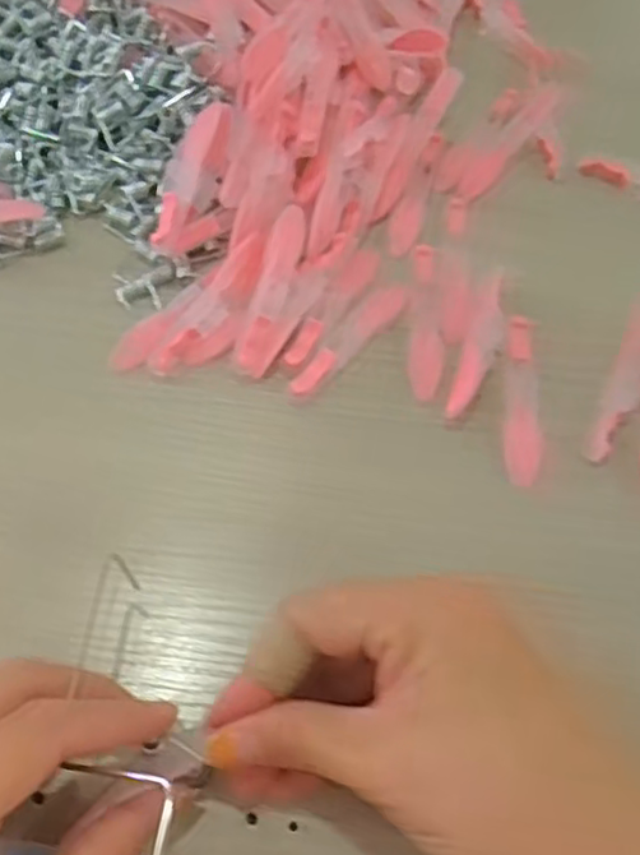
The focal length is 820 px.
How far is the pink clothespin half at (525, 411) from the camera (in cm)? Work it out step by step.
Endpoints: (512, 316), (526, 486)
True span ≈ 6.9 cm
Apparent span = √((526 − 512)² + (486 − 316)²) = 171 px
Distance = focal length × true span / apparent span = 820 × 6.9 / 171 = 33.1 cm
